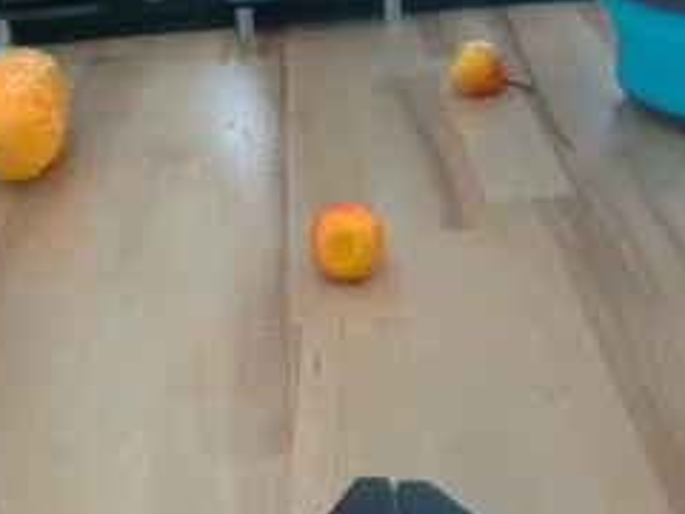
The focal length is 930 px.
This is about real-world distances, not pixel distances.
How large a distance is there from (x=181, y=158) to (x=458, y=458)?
27.4 cm

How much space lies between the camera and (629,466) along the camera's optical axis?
11.10 inches

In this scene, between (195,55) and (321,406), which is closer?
(321,406)

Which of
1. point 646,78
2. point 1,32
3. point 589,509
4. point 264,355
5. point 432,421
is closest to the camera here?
point 589,509

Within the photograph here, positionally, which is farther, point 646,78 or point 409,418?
point 646,78

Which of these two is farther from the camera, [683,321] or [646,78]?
[646,78]

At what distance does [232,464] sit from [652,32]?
0.313 meters

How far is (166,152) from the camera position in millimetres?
510

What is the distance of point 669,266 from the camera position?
0.381 m

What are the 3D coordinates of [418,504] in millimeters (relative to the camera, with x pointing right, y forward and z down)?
(8, 96, 26)

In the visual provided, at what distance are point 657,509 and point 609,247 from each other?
0.506 feet

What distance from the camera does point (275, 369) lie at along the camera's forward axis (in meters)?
0.334

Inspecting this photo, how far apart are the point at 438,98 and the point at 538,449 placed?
30.6cm

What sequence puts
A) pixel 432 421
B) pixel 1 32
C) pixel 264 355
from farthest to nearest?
pixel 1 32
pixel 264 355
pixel 432 421

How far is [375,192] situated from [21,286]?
170mm

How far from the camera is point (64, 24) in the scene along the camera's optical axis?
27.60 inches

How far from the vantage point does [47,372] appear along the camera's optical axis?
0.342 m

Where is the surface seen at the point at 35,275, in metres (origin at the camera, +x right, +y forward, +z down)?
(-0.135, 0.404, 0.009)

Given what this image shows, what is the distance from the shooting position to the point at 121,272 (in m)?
0.402

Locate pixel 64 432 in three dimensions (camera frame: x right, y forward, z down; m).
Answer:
(-0.095, 0.310, 0.060)

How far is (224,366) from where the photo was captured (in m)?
0.337

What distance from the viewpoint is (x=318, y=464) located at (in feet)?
0.952

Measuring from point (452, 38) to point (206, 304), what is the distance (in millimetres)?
345
